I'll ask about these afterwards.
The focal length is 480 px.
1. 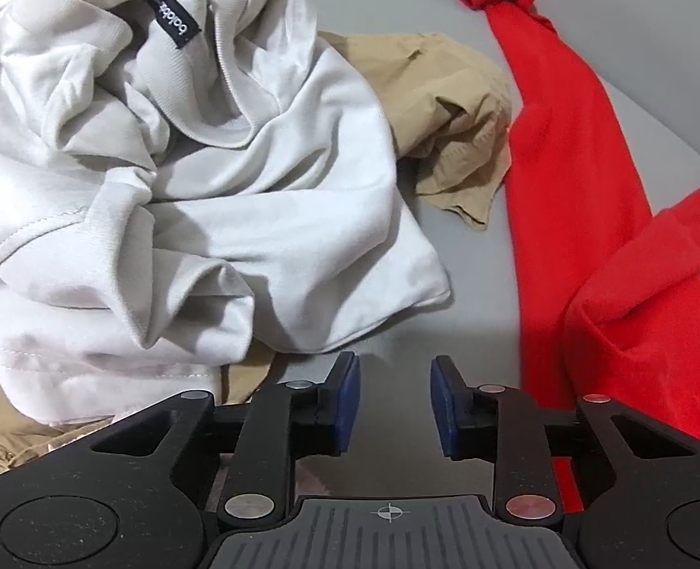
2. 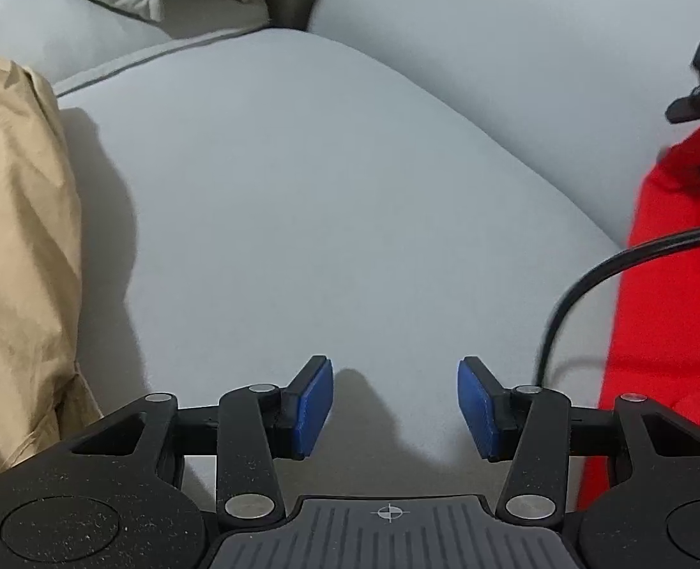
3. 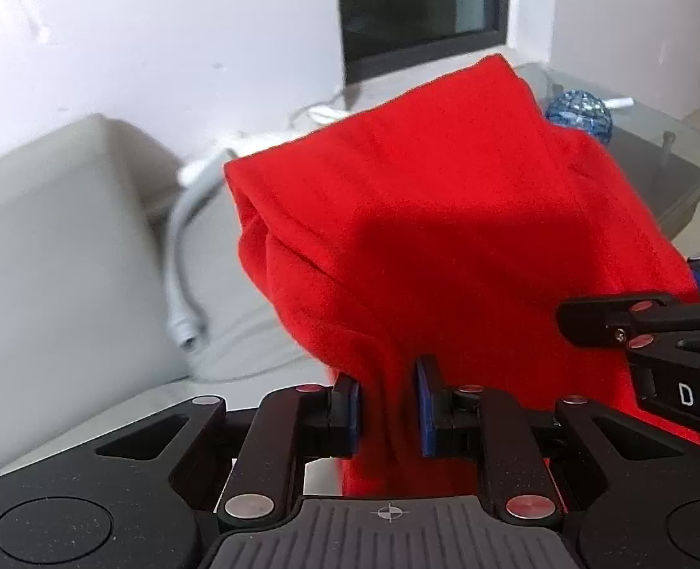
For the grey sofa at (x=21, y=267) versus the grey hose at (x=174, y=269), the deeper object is the grey hose.
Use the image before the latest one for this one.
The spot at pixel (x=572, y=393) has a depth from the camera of 21.2 centimeters.
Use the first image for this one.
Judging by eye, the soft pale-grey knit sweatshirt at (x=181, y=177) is 17.1 centimeters from the camera.
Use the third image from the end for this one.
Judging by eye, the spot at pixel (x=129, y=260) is 12.9 centimeters from the camera.
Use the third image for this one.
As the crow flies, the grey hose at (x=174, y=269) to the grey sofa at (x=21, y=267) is 16.0 centimeters.
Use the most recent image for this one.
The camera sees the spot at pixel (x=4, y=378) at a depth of 38.2 centimeters.
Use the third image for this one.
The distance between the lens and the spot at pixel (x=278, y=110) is 59.8 centimeters.
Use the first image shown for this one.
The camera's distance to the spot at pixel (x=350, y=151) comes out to 20.1 centimeters.
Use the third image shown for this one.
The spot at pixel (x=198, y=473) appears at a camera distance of 8.0 centimeters.
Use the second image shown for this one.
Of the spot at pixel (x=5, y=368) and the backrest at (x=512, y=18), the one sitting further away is the backrest at (x=512, y=18).
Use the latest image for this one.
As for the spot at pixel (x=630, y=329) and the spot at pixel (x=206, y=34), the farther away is the spot at pixel (x=206, y=34).
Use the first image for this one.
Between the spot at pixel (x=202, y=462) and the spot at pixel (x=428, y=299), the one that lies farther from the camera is the spot at pixel (x=428, y=299).
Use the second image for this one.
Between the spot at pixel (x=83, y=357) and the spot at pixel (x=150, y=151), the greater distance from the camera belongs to the spot at pixel (x=150, y=151).
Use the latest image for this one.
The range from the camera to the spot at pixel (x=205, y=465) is 8.3 centimeters.
